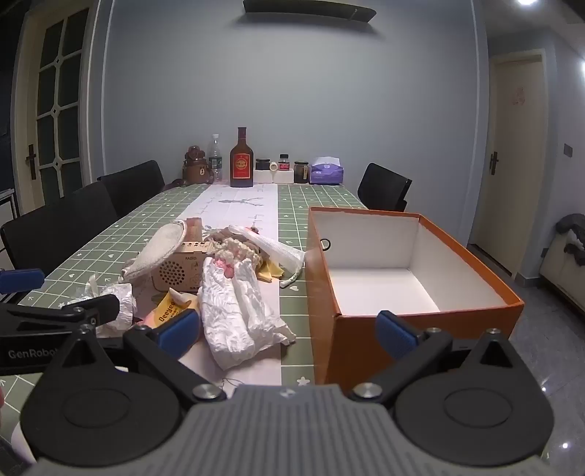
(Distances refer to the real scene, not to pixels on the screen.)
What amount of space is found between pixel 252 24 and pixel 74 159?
1.294m

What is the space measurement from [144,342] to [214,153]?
1259 millimetres

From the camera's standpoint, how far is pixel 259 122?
3.863 ft

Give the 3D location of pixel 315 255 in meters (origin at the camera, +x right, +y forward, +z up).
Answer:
(0.035, 0.349, -0.010)

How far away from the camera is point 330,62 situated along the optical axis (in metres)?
1.069

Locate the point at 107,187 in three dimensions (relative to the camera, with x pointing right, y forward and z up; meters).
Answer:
(-0.575, 0.725, 0.188)

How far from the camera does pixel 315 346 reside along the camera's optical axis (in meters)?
0.290

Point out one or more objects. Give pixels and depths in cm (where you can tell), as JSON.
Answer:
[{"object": "crumpled white cloth", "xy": [238, 311], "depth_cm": 31.0}, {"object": "empty orange box", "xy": [324, 293]}, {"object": "wooden toy radio", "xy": [176, 273], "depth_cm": 39.9}]

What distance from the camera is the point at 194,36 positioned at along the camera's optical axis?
976 millimetres

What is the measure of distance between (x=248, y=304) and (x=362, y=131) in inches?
45.79

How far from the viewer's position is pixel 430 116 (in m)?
1.176

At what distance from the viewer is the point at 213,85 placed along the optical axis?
109.0 cm

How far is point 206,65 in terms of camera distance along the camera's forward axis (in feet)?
3.432

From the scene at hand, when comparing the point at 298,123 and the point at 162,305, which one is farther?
the point at 298,123

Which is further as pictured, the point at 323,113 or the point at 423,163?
the point at 423,163

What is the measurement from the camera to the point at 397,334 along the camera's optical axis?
10.0 cm

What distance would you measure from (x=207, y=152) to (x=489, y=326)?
127.7 centimetres

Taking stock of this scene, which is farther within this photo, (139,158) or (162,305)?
(139,158)
